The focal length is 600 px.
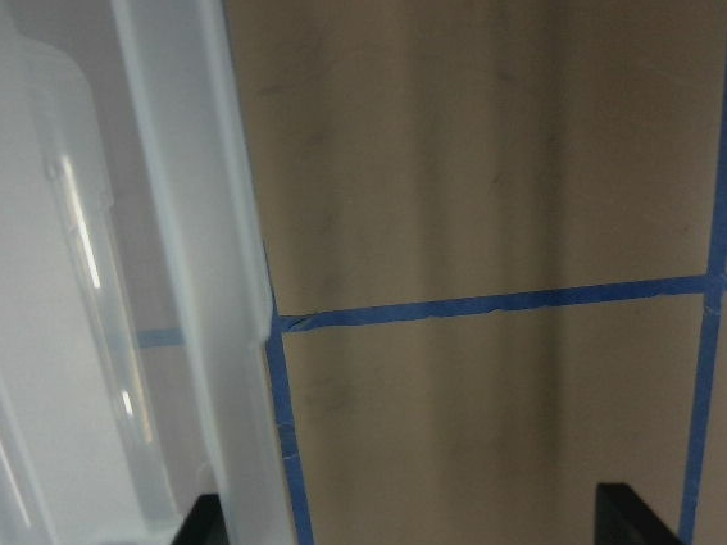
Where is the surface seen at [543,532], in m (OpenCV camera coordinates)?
(0.112, 0.162, 0.367)

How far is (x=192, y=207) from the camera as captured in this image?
288 millimetres

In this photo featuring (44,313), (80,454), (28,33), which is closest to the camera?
(28,33)

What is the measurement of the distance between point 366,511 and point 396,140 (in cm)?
22.1

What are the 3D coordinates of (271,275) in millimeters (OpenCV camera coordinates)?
(-48, 1, 311)

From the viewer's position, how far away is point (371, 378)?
0.33 meters

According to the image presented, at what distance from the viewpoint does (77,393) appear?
323 mm

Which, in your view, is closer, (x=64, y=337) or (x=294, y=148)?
(x=294, y=148)

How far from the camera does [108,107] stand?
0.922 ft

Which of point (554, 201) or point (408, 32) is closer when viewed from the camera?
point (408, 32)

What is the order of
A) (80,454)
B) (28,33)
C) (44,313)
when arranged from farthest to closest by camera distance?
(80,454)
(44,313)
(28,33)

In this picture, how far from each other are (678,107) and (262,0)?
201 mm

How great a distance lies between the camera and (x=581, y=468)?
0.35m

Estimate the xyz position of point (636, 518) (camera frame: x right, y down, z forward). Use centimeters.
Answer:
(5.8, 5.2, 12.4)

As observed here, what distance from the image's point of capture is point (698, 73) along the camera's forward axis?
280mm

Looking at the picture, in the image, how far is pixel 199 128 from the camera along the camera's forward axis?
11.03 inches

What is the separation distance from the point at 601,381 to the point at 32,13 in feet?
1.11

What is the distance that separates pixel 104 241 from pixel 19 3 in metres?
0.11

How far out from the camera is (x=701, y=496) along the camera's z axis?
359 millimetres

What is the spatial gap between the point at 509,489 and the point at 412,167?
203 mm

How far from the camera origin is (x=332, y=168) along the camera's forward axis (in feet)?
0.96

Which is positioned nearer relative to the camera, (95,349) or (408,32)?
(408,32)

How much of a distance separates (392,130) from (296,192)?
56 millimetres
